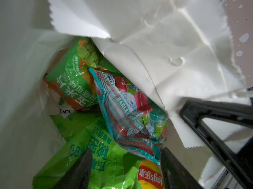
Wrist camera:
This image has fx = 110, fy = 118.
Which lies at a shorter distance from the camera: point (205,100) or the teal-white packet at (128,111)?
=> point (205,100)
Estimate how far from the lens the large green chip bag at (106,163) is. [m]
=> 0.097m
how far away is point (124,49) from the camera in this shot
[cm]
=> 8.0cm
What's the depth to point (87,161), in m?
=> 0.084m
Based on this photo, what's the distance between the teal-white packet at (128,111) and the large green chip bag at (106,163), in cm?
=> 5.0cm
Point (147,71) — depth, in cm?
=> 8.4cm
